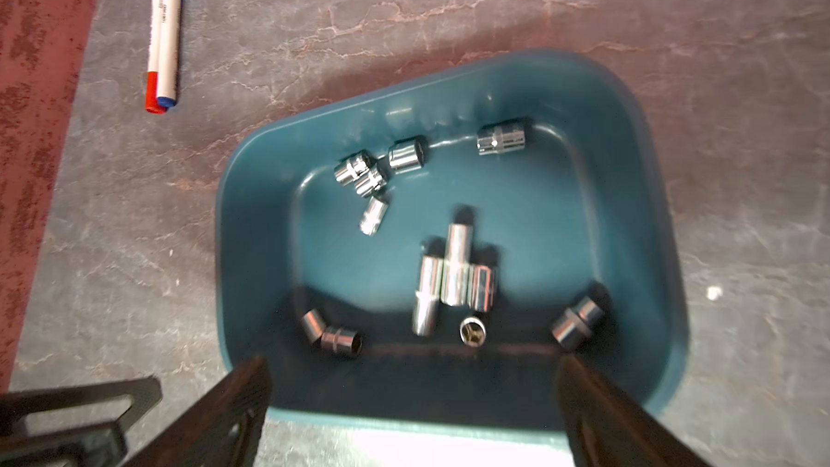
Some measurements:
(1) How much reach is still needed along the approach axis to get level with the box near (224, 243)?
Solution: 10.7 centimeters ahead.
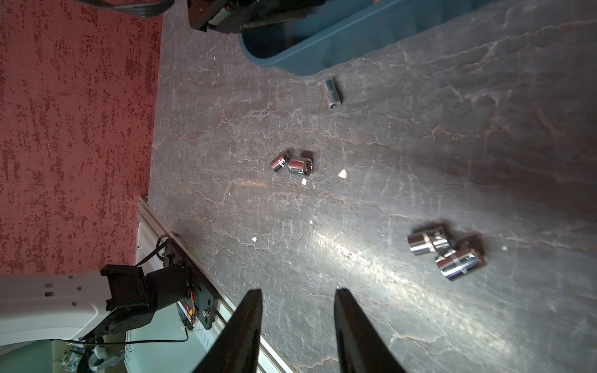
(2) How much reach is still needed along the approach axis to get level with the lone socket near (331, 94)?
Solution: 15.7 centimeters ahead.
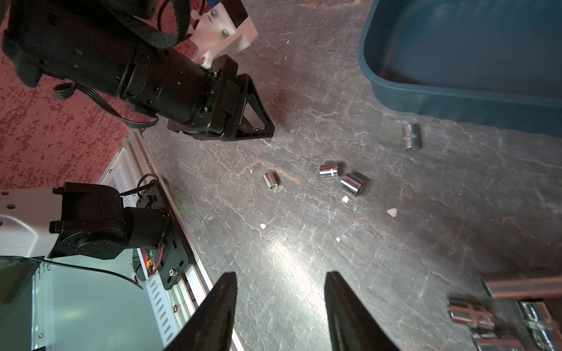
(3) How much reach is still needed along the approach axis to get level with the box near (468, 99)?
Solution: 9.4 centimeters ahead.
